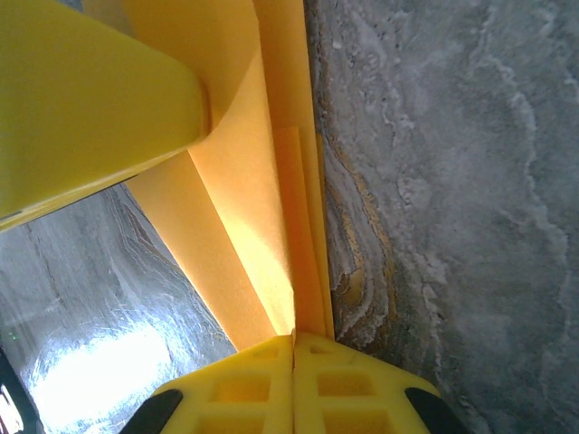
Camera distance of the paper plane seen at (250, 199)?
Approximately 3.3 inches.
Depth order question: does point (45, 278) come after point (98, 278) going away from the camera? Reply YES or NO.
YES.
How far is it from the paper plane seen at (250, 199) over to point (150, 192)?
It comes to 2.0 inches.
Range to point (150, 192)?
Looks like 4.7 inches.
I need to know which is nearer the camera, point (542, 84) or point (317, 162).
Point (542, 84).
